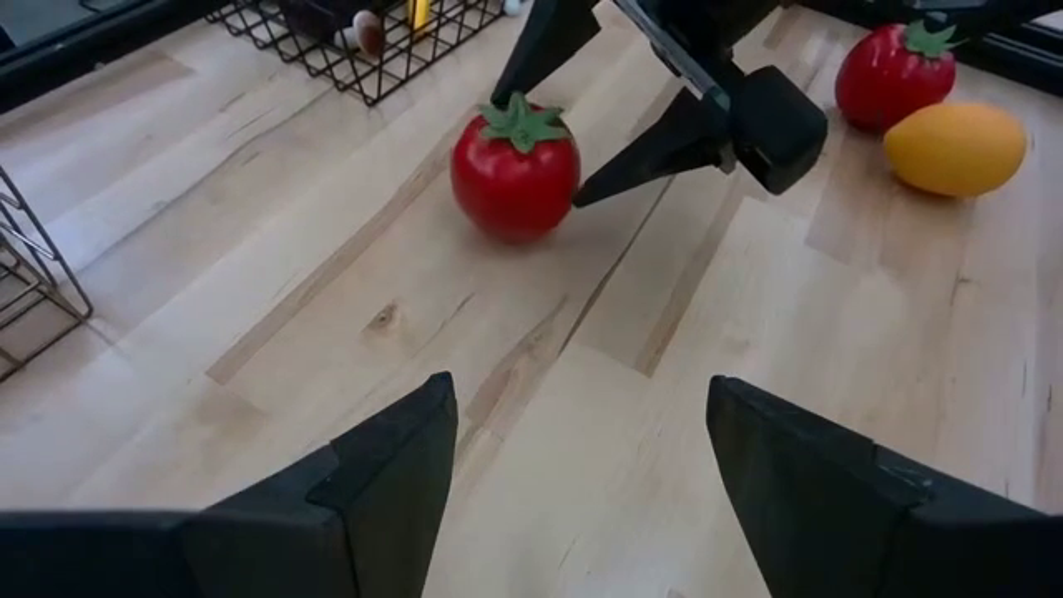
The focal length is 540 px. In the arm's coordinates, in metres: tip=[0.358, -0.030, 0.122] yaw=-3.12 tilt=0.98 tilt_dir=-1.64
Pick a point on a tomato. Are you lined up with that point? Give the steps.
Tomato: at (517, 166)
Spot straight below the gripper: (518, 540)
Offset right in the picture ≈ -0.010 m
Offset up in the picture ≈ 0.153 m
Picture right, in the arm's axes = (cos(yaw), sin(yaw)) = (cos(-3.12), sin(-3.12)) = (-1.000, -0.022)
Picture up, in the arm's axes = (-sin(yaw), cos(yaw)) = (0.022, -1.000)
Move = offset right × picture right + offset up × picture up = -0.010 × (-1.000, -0.022) + 0.153 × (0.022, -1.000) = (0.013, -0.153) m
Target = tip + move = (0.358, -0.030) + (0.013, -0.153) = (0.371, -0.183) m
Distance to move = √(0.013² + (-0.153)²) = 0.154 m
Lined up (within 0.02 m)? 0.154 ≥ 0.02, so no
